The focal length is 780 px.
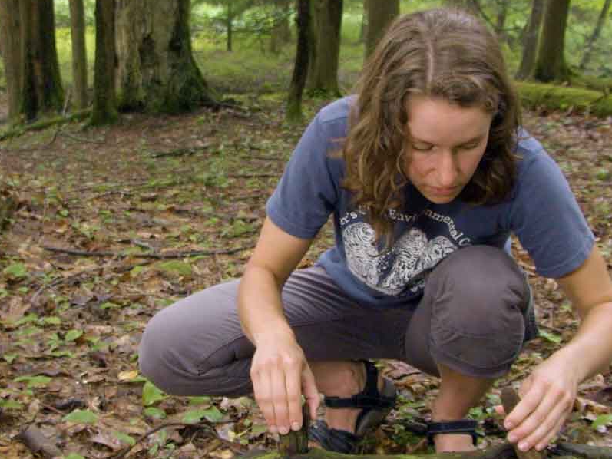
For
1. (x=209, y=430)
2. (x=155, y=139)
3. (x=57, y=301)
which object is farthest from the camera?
(x=155, y=139)

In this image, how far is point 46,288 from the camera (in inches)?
168

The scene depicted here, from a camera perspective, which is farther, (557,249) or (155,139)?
(155,139)

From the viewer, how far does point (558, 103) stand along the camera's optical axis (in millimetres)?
10080

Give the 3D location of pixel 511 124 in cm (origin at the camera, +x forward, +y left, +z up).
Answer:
(197, -51, 26)

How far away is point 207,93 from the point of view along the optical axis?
10242mm

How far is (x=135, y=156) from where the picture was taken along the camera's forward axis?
8.18 metres

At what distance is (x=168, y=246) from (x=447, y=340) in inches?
128

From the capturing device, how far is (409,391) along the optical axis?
10.3ft

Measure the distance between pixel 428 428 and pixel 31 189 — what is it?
16.5 feet

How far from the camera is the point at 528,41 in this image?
551 inches

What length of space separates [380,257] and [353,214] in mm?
159

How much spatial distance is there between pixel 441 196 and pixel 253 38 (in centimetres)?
1674

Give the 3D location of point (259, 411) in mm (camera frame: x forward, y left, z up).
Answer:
(3019, 185, -716)

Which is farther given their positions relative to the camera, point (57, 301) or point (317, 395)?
point (57, 301)

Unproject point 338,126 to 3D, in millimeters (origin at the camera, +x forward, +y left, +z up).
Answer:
(2172, -88, 282)

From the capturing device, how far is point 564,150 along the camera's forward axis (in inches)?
304

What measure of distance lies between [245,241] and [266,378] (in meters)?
3.32

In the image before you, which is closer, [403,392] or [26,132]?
[403,392]

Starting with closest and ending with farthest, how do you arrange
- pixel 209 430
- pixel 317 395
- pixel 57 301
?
pixel 317 395 → pixel 209 430 → pixel 57 301

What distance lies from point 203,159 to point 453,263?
601 centimetres

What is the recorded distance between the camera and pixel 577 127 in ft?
29.6

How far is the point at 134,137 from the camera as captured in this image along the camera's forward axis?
30.0ft
